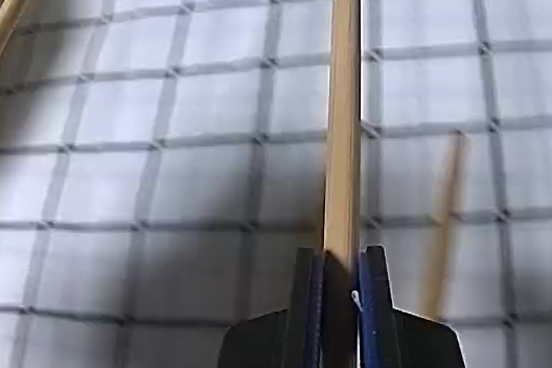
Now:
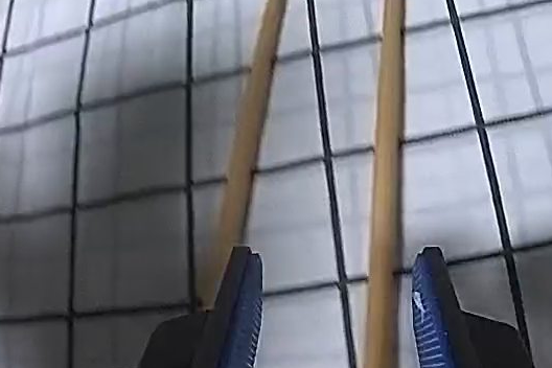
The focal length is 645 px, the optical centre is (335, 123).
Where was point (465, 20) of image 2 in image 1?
[512, 216]
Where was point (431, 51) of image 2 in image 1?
[477, 241]
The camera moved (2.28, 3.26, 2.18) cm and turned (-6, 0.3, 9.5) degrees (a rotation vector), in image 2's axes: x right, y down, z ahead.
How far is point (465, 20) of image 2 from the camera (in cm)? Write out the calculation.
In image 1: (512, 216)
Lens distortion: too large to triangulate
Depth by eye ≈ 20.6 cm
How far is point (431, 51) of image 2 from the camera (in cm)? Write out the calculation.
In image 1: (477, 241)
Lens distortion: small
Without the rotation = (477, 241) rotated by (6, -0.3, -9.5) degrees = (484, 148)
Parallax in y = 148 − 51 = 97 px
Pixels from centre = 148 − 123 = 25 px
Depth = (focal length × move down − pixels from centre × move ahead) ÷ parallax = (645 × 3.26 − 25 × 2.18) ÷ 97 = (2102.7 − 54.5) ÷ 97 = 2048.2 ÷ 97 = 21.1 cm
